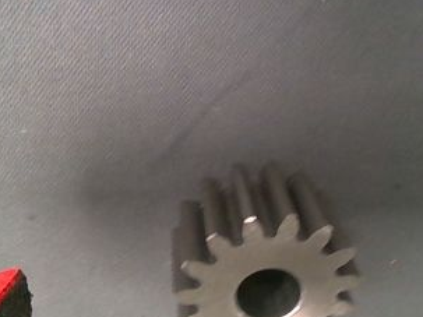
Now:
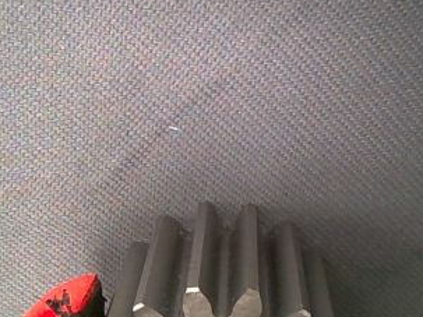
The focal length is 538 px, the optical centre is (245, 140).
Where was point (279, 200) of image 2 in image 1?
[294, 156]
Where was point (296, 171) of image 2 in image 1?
[306, 132]
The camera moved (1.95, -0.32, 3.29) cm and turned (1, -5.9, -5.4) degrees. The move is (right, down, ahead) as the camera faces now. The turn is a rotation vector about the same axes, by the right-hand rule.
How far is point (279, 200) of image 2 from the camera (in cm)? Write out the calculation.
In image 1: (294, 156)
Lens distortion: small
Corrected for the turn = (294, 156) rotated by (-1, 5.9, 5.4) degrees = (348, 173)
Parallax in x = 348 - 279 = 69 px
Pixels from centre = 348 - 245 = 103 px
Depth = (focal length * move right - pixels from centre * move ahead) / parallax = (538 * 1.95 - 103 * 3.29) / 69 = (1049.1 - 338.87) / 69 = 710.23 / 69 = 10.3 cm
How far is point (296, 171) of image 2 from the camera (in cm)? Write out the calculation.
In image 1: (306, 132)
Lens distortion: small
Corrected for the turn = (306, 132) rotated by (-1, 5.9, 5.4) degrees = (363, 150)
Parallax in x = 363 - 296 = 67 px
Pixels from centre = 363 - 245 = 118 px
Depth = (focal length * move right - pixels from centre * move ahead) / parallax = (538 * 1.95 - 118 * 3.29) / 67 = (1049.1 - 388.22) / 67 = 660.88 / 67 = 9.9 cm
